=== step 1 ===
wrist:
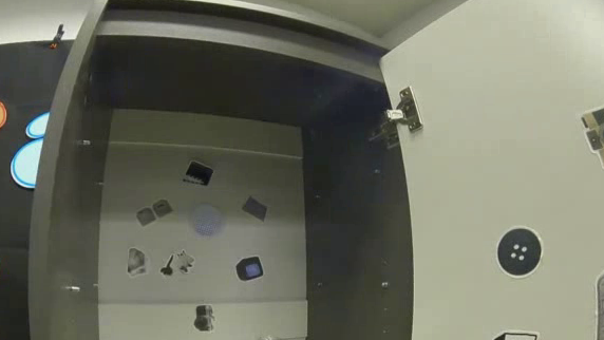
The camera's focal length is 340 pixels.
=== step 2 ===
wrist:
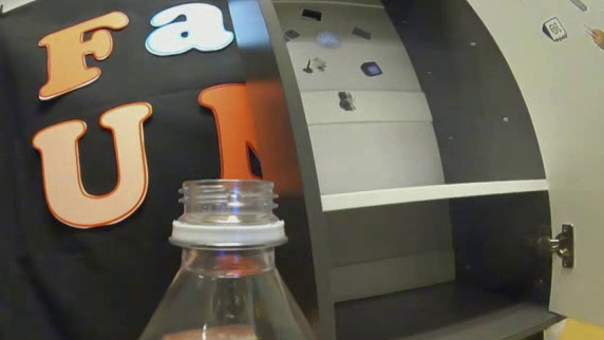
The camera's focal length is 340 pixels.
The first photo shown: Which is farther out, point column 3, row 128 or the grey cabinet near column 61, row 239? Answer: Point column 3, row 128.
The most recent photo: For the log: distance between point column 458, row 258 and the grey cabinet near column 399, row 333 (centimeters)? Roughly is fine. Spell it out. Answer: Twenty-nine centimetres.
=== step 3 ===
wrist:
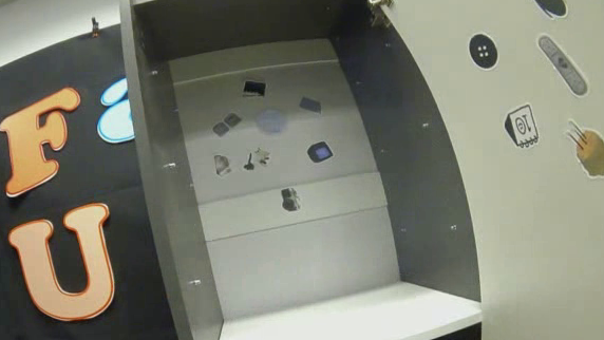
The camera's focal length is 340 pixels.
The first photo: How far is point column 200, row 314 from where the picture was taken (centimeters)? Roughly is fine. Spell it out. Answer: Forty-seven centimetres.
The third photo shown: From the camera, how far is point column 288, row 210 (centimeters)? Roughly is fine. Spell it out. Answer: Sixty-three centimetres.
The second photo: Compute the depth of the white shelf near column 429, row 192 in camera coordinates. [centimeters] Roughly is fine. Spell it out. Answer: Thirty-three centimetres.
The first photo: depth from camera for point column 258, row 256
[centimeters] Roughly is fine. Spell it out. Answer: Fifty-seven centimetres.
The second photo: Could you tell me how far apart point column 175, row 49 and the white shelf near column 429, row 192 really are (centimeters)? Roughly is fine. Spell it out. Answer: Seventy-nine centimetres.
